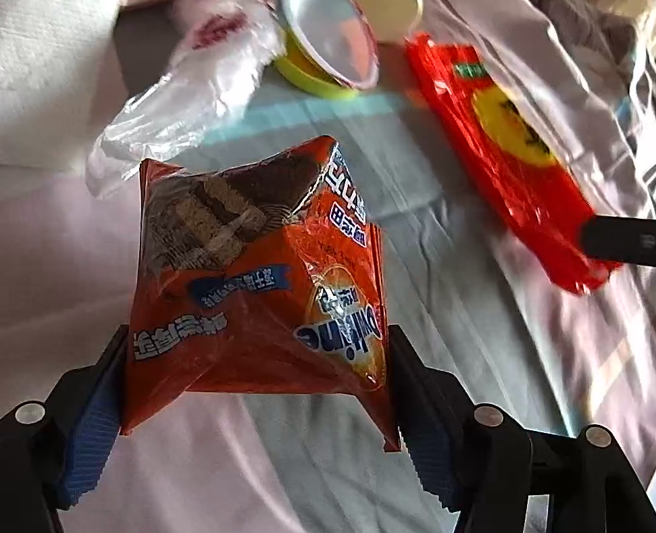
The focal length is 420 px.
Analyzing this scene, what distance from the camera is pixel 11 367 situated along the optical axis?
106 millimetres

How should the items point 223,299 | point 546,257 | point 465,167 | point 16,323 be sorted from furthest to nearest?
point 465,167
point 546,257
point 16,323
point 223,299

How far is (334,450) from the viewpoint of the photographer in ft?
0.459

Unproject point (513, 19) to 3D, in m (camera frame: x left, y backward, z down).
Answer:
(-0.199, -0.336, -0.238)

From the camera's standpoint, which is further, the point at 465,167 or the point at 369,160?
the point at 465,167

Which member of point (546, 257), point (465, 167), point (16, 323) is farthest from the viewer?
point (465, 167)

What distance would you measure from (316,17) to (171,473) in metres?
0.227

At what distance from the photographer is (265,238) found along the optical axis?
8.8cm

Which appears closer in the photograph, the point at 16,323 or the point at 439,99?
the point at 16,323

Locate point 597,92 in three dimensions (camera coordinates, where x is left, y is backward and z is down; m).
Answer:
(-0.397, -0.463, -0.229)

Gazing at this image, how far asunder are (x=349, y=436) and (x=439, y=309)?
0.070 m

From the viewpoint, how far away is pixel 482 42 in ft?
1.019

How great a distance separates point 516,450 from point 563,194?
0.691 feet

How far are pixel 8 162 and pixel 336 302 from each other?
144 mm

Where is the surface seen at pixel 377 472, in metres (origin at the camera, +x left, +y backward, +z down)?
(-0.021, -0.142, 0.077)

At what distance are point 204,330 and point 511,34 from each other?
404 mm

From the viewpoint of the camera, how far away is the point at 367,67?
21.2 cm

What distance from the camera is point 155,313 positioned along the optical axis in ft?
0.288

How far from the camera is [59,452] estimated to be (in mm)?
60

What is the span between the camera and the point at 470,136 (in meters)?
0.232

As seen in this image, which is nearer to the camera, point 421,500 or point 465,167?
point 421,500

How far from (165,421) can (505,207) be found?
0.191 metres

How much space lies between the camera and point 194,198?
9.6 cm
